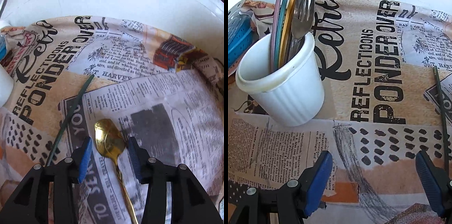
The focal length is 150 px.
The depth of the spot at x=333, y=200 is 5.7 inches.
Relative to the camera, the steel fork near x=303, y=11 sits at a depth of 5.1 inches.
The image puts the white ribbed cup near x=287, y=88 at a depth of 5.1 inches.
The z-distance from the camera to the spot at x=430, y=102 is 7.3 inches.
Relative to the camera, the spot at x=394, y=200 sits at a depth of 5.3 inches.
